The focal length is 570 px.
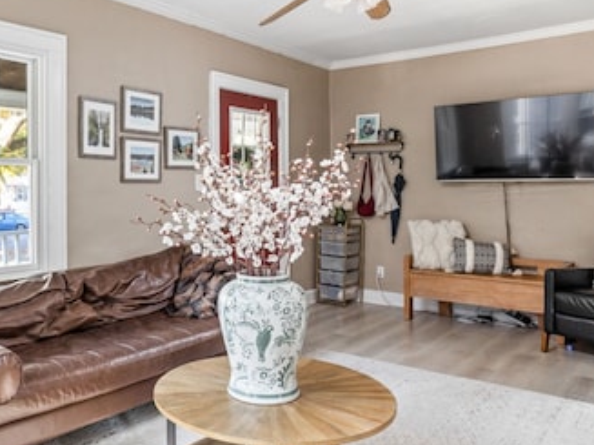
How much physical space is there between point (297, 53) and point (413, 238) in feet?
7.18

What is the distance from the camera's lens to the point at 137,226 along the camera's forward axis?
414cm

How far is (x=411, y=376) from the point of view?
3996 mm

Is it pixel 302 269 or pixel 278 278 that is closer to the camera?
pixel 278 278

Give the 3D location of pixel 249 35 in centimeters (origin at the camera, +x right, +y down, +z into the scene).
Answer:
(-44, -173, 517)

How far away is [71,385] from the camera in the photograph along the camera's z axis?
2505 mm

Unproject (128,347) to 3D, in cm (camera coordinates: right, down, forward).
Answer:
(-88, 65, 289)

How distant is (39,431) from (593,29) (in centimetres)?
528

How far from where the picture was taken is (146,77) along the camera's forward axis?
4.14 meters

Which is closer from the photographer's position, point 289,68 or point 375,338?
point 375,338

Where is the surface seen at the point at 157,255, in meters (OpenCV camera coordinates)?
(-0.98, 0.23, 3.89)

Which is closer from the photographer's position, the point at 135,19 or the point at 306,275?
the point at 135,19

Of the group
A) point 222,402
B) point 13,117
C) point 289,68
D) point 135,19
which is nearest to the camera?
point 222,402

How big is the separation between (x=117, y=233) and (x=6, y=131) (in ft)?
3.58

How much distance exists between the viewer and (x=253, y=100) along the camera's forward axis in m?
5.40

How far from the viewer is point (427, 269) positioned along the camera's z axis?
5668mm

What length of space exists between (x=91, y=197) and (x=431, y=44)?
3.78 m

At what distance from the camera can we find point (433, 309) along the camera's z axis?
6.07 metres

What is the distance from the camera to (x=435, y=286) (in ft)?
18.2

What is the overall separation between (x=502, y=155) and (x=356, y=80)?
1723mm

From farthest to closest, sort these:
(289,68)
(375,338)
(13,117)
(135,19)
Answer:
(289,68)
(375,338)
(135,19)
(13,117)

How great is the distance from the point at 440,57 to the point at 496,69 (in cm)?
54

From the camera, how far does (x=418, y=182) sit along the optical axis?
6.14m
